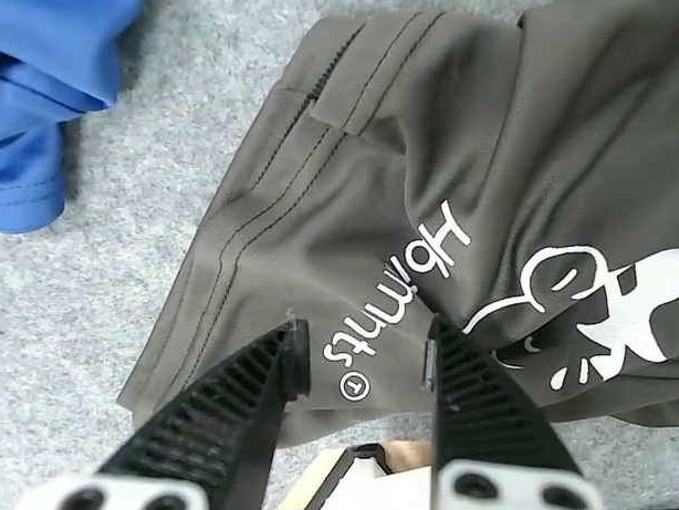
Please tell me the depth of the spot at pixel x=304, y=345 as seen from the camera. (in centimetres) Round it.
12 cm.
How far is the spot at pixel x=368, y=66 from me, looking through this camera? (in centimetres) Round it.
15 cm.
Give me the range from the camera to the spot at pixel x=531, y=240. (in centimetres) Round it.
16 cm.
Depth reading at the spot at pixel x=33, y=440? (in centimetres) Round it.
25 cm.
Of the spot at pixel x=601, y=349 and the spot at pixel x=531, y=426, is the latter farther from the camera?
No.
